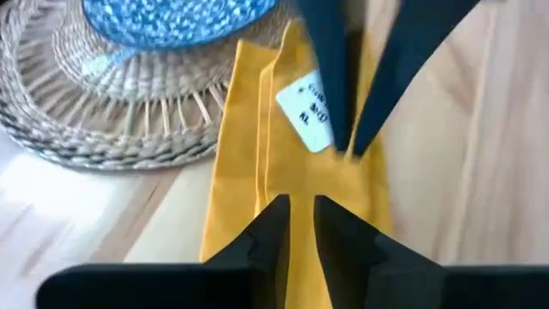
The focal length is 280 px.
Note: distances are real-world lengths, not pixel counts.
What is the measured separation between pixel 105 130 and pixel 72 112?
0.119 ft

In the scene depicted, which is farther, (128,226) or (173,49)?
(173,49)

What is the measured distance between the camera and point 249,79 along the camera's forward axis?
0.21 meters

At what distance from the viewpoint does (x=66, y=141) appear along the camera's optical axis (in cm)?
20.7

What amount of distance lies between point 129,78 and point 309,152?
165 millimetres

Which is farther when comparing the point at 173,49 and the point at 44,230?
the point at 173,49

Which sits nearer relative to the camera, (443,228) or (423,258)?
(423,258)

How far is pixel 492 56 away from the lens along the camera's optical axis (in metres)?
0.23

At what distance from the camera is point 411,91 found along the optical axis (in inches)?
8.42

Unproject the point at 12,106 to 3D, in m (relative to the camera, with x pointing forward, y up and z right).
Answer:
(0.230, 0.039, -0.216)

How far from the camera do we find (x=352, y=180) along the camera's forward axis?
170mm

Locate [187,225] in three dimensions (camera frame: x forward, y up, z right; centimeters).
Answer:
(18.0, -4.6, -5.6)

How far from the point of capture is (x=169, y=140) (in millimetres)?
203

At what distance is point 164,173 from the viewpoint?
0.644ft

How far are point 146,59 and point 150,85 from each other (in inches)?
1.21

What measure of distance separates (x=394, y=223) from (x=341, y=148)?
0.09m

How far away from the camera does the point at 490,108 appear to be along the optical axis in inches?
8.08
